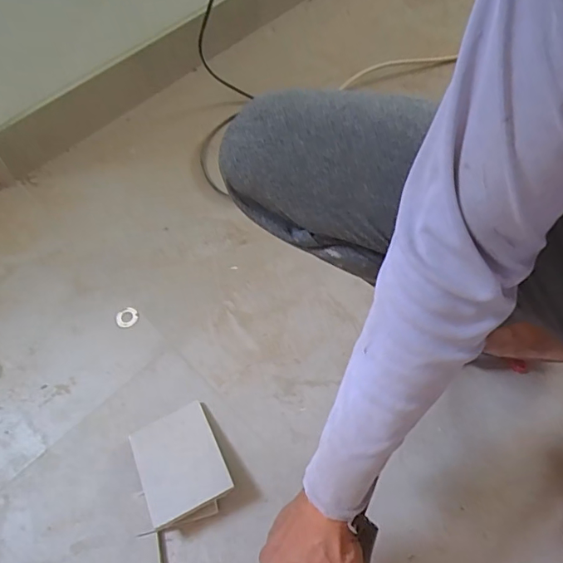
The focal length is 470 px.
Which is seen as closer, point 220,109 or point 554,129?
point 554,129

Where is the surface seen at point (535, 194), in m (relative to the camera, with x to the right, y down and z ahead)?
(0.136, -0.047, 0.250)

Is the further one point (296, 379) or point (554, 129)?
point (296, 379)

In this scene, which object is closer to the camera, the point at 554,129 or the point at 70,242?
the point at 554,129

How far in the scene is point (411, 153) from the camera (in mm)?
368

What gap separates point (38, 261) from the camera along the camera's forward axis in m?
0.689

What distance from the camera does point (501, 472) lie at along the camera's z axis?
55.9 centimetres

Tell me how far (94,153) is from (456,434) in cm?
69.2

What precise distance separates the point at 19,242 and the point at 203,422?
0.400 m

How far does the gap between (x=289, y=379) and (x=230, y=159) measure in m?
0.327

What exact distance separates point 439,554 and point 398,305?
1.146 ft

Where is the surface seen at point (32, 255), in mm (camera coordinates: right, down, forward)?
(-369, -39, 693)

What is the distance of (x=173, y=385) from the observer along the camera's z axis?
0.603 meters

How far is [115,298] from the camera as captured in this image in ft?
2.171

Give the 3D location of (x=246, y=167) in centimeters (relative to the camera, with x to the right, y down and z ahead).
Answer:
(-2.8, -9.2, 37.6)

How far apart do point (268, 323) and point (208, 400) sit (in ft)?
0.434

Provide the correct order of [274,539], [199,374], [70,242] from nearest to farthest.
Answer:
[274,539] → [199,374] → [70,242]

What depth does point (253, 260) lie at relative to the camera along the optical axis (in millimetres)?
696

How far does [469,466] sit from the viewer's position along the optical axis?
0.564 m

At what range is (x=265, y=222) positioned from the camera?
1.354 feet

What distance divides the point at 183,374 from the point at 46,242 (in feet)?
0.998

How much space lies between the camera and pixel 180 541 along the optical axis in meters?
0.523

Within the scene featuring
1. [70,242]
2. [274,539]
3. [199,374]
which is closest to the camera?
[274,539]
